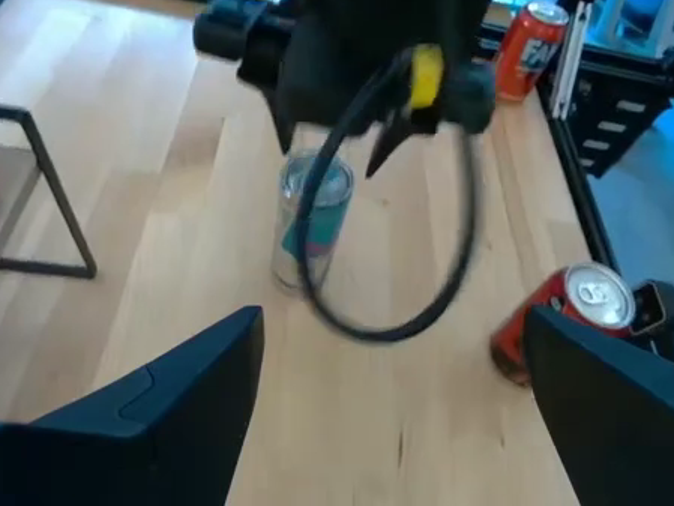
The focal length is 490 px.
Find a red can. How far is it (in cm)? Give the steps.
Position in the image: (538, 30)
Endpoints: (505, 36), (546, 63)
Size in pixels = sqrt((546 - 505)**2 + (63 - 36)**2) = 49 px
Physical size ~ 6.3 cm
Depth = focal length * physical size / size in pixels = 490 * 6.3 / 49 = 63.0 cm
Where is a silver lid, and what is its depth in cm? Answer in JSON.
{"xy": [598, 290], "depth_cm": 35.3}
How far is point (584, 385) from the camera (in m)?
0.081
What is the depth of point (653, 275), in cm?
169.7
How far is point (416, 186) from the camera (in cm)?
54.8
